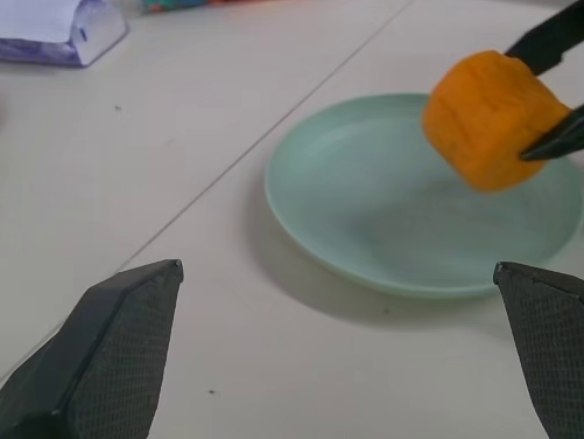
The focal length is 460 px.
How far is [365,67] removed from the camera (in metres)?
0.46

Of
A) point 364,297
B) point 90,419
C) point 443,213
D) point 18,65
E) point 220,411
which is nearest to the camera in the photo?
point 90,419

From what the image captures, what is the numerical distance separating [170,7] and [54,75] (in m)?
0.19

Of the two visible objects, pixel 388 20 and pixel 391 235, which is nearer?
pixel 391 235

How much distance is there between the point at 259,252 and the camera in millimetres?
280

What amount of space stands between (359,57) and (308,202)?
240mm

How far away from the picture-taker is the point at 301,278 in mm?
262

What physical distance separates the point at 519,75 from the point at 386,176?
0.12 metres

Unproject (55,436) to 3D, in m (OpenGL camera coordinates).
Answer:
(-0.029, -0.027, -0.055)

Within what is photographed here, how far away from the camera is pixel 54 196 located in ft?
1.11

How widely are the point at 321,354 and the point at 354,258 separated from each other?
63 mm

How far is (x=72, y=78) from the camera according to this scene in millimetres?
487

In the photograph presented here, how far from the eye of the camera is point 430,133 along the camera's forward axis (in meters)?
0.25

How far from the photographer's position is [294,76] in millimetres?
455

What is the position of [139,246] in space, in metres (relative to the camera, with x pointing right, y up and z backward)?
(-0.096, -0.018, -0.292)

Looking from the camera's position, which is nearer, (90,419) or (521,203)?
(90,419)

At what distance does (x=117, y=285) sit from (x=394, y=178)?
264mm

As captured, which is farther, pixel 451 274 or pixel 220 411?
pixel 451 274

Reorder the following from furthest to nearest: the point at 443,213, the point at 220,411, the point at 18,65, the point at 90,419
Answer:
the point at 18,65, the point at 443,213, the point at 220,411, the point at 90,419

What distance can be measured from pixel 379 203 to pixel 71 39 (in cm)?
37.9

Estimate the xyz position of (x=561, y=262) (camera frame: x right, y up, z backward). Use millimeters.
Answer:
(153, -24, -256)

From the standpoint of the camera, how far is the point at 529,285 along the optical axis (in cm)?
8.9

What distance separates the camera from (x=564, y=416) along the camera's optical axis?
75 millimetres
